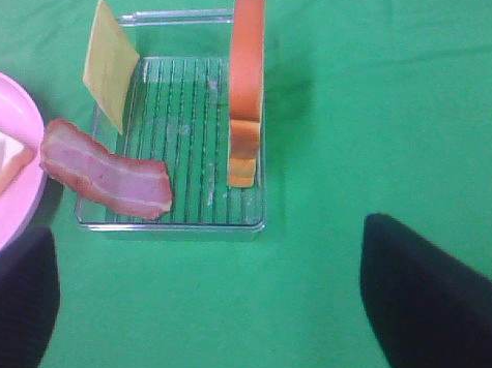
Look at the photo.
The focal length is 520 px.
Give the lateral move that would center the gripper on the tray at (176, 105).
Left: 1.4 cm
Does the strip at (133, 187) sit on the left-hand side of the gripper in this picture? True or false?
True
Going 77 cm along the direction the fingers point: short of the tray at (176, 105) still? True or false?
False
